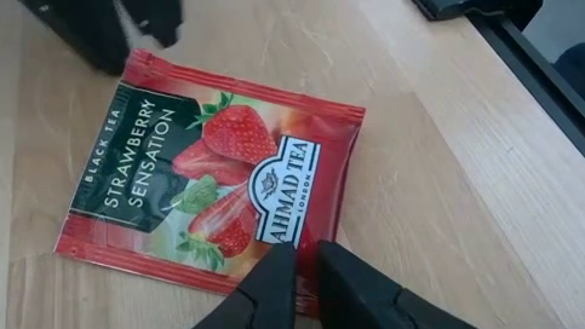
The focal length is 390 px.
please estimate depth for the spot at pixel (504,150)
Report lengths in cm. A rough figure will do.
Roughly 14 centimetres.

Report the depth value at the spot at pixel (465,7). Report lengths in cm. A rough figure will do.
Roughly 17 centimetres.

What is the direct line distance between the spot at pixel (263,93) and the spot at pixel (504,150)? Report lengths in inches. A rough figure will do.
Roughly 3 inches.

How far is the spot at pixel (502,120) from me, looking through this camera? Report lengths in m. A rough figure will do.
Roughly 0.14 metres.

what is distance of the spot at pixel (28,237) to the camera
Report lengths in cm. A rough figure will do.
Roughly 10 centimetres.

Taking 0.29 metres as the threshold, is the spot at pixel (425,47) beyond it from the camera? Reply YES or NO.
NO.

